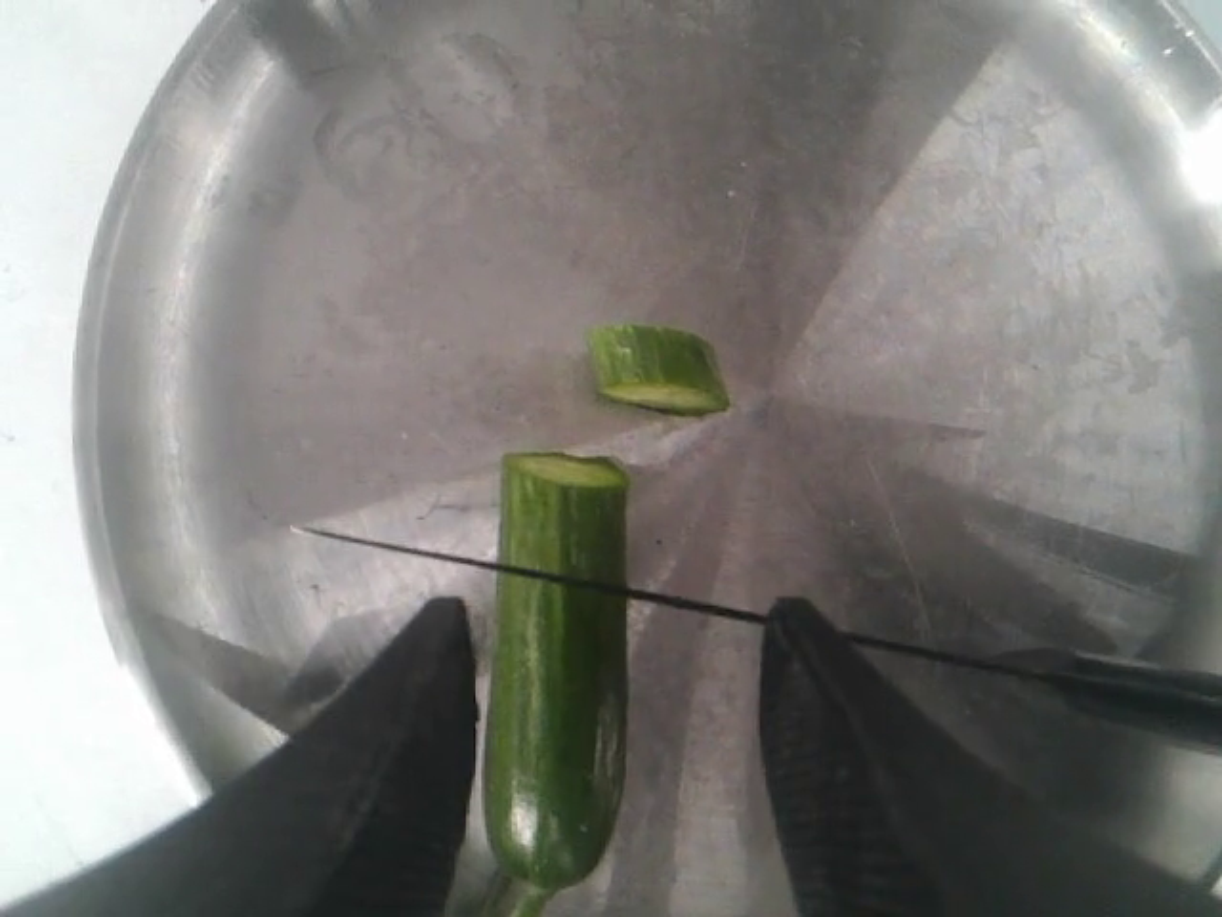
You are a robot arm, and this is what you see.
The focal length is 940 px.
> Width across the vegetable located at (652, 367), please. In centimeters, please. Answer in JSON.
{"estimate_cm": 2.5}
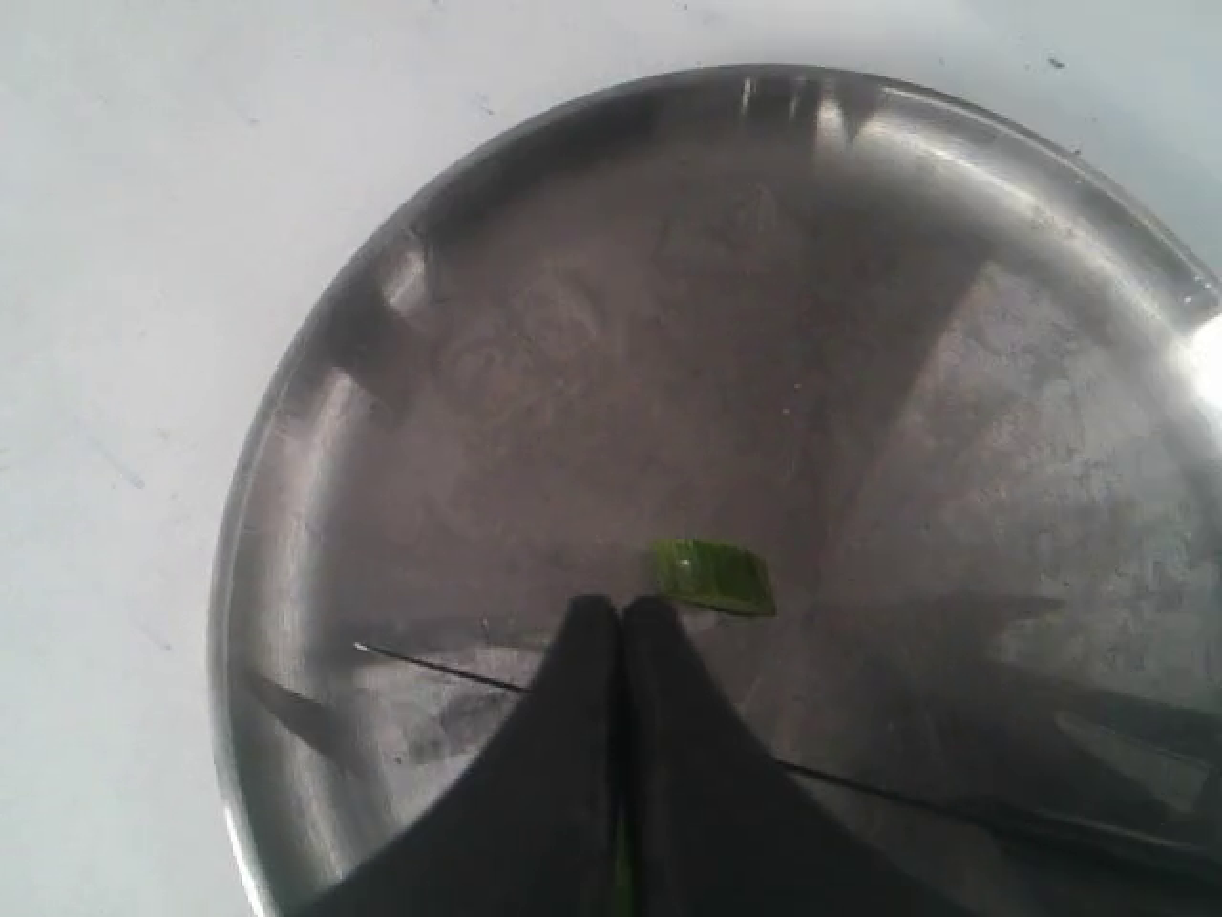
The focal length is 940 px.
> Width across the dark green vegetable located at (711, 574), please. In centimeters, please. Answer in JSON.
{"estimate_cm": 1.4}
